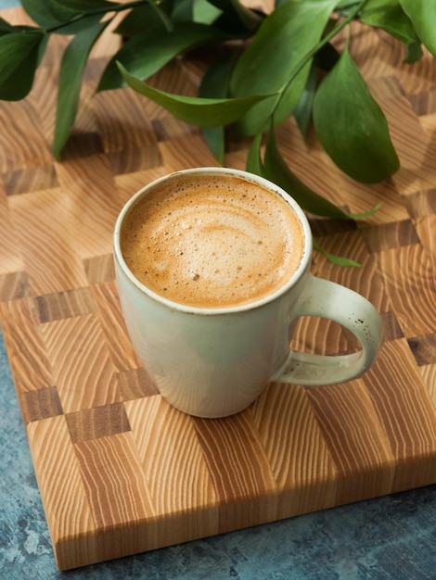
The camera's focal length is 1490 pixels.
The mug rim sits 64 cm from the camera.
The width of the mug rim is 9 cm.
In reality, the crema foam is 8 cm wide.
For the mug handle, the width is 4 cm.
